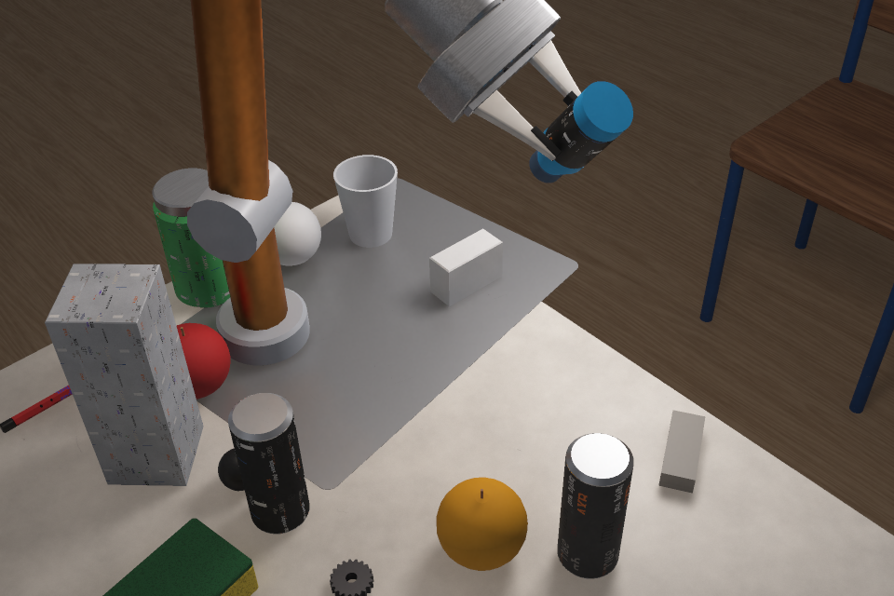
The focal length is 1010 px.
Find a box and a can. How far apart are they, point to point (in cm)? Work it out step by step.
Box: at (128, 372), depth ≈ 84.4 cm
Can: at (593, 504), depth ≈ 79.0 cm
Offset across the image ≈ 39.2 cm
Depth offset = 84.4 - 79.0 = 5.4 cm
Straight-line distance = sqrt(offset across the image^2 + depth offset^2) = sqrt(39.2^2 + 5.4^2) = 39.6 cm
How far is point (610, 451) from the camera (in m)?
0.79
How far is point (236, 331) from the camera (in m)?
1.05
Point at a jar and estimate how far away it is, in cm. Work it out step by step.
Pixel: (180, 247)
Edge pixels: (176, 171), (201, 306)
Apparent span = sqrt((201 - 176)^2 + (306 - 171)^2) = 137 px
True span ≈ 15.1 cm
Distance from the camera = focal length * true span / apparent span = 1010 * 15.1 / 137 = 111.3 cm
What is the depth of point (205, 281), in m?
1.10
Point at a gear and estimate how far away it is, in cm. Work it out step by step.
Pixel: (348, 574)
Edge pixels: (331, 577), (372, 577)
Apparent span = 372 - 331 = 41 px
True span ≈ 3.5 cm
Distance from the camera = focal length * true span / apparent span = 1010 * 3.5 / 41 = 86.2 cm
